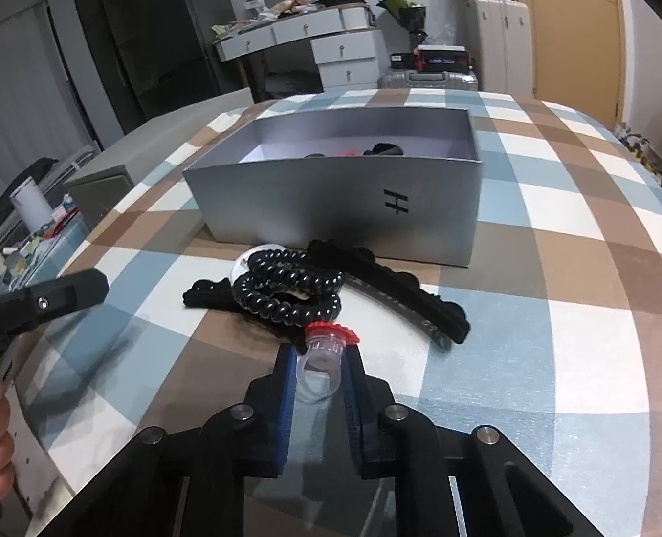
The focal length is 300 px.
Q: what depth is the surface at (270, 344) at
(Unit: mm) Number only.
A: 147
Q: From the camera's viewpoint, is the surface at (289, 57) closer in than the surface at (379, 407)?
A: no
Q: Depth to the surface at (228, 289), please. (Unit: mm) Number only.
A: 169
Q: Can you see whether the surface at (233, 46) or the surface at (217, 400) is farther from the camera?
A: surface at (233, 46)
Q: So how far is the surface at (379, 407) from the surface at (151, 78) in mm? Number only.
A: 2549
